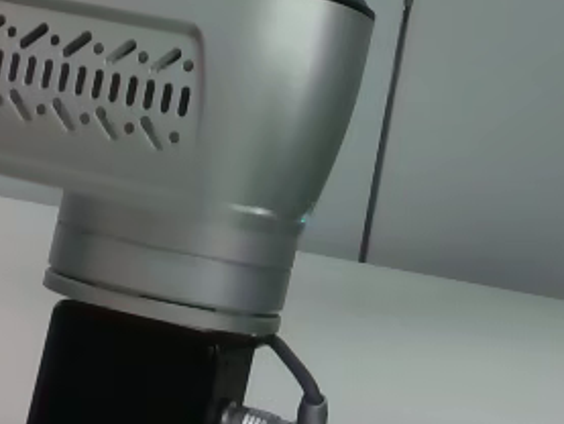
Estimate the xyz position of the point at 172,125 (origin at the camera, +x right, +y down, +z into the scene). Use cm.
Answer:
(-2.3, -1.8, 25.7)

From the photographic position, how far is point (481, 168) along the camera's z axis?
2.725 ft

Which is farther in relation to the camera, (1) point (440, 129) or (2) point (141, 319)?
(1) point (440, 129)

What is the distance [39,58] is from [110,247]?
0.043 meters

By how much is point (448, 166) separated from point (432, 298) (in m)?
0.102

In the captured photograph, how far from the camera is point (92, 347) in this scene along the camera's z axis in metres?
0.273

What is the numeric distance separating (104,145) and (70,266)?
1.16 inches

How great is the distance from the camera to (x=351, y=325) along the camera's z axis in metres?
0.713

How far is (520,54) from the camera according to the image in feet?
2.654

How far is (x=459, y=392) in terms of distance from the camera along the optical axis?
2.110 feet

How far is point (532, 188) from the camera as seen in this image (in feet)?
2.725

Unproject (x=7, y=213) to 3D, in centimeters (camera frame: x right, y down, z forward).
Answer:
(-17.7, 0.0, 81.2)

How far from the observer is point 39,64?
26.2 centimetres

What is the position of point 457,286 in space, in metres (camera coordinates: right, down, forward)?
(0.114, 0.049, 0.810)

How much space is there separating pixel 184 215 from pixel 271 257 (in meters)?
0.023

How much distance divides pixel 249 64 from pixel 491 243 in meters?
0.611

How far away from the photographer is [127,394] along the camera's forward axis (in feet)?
0.894

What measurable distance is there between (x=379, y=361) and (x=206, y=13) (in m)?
0.436

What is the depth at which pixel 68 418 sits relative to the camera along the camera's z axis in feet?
0.907

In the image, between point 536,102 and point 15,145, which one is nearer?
point 15,145
